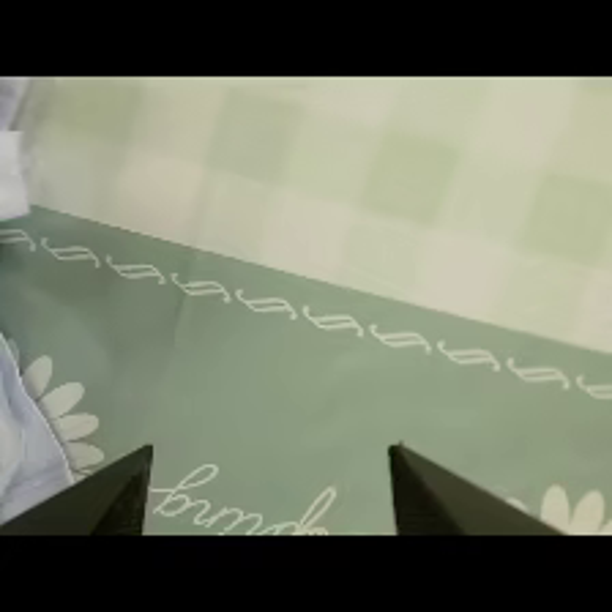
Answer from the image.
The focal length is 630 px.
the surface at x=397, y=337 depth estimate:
328 mm.
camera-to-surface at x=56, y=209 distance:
331 mm.
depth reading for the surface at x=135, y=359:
343 mm.
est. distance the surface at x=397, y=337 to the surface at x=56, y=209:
192 mm.
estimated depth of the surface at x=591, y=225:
311 mm.
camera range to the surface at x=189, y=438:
349 mm.
